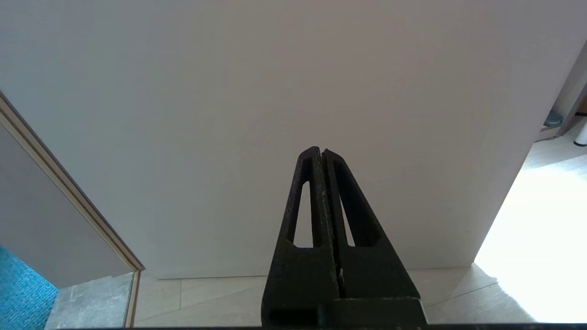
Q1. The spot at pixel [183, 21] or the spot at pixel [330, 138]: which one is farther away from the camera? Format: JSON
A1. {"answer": "spot at pixel [330, 138]"}

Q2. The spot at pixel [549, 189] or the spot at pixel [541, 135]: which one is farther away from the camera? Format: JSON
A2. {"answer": "spot at pixel [541, 135]"}

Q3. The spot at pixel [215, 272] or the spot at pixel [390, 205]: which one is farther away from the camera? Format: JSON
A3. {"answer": "spot at pixel [215, 272]"}

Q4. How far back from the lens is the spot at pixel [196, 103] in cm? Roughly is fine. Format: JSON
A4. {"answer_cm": 52}

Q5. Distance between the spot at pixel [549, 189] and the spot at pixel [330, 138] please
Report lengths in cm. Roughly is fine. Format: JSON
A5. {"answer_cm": 93}

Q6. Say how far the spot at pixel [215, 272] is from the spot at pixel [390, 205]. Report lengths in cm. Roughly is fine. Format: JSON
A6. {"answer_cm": 54}

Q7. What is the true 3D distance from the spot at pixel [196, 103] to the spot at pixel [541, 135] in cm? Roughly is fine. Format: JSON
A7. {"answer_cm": 131}

